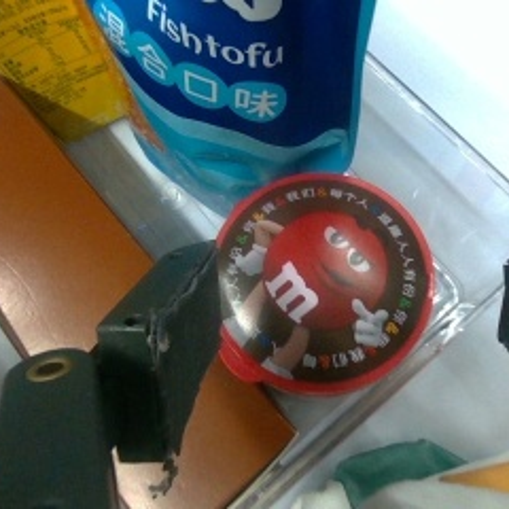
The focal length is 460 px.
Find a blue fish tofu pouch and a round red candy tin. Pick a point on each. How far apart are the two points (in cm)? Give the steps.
Blue fish tofu pouch: at (242, 68), depth ≈ 11.1 cm
Round red candy tin: at (327, 272), depth ≈ 12.5 cm
Gap across the image ≈ 5.4 cm
Depth gap = 12.5 - 11.1 = 1.4 cm
Straight-line distance = √(gap across the image² + depth gap²) = √(5.4² + 1.4²) = 5.6 cm
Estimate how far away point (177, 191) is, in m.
0.223
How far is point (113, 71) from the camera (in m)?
0.164
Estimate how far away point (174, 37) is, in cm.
10.9
